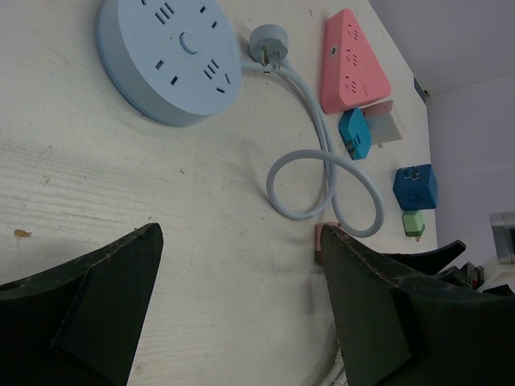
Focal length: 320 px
Query: What direction, left or right, puts the gripper in line with the salmon-pink plastic USB plug block seen at x=355, y=80? Reply in plain English.
Result: The salmon-pink plastic USB plug block seen at x=355, y=80? right.
Query: how far ahead of the gripper tips is the salmon-pink plastic USB plug block seen at x=355, y=80 along its axis
Reply in plain English.
Result: 0.288 meters more.
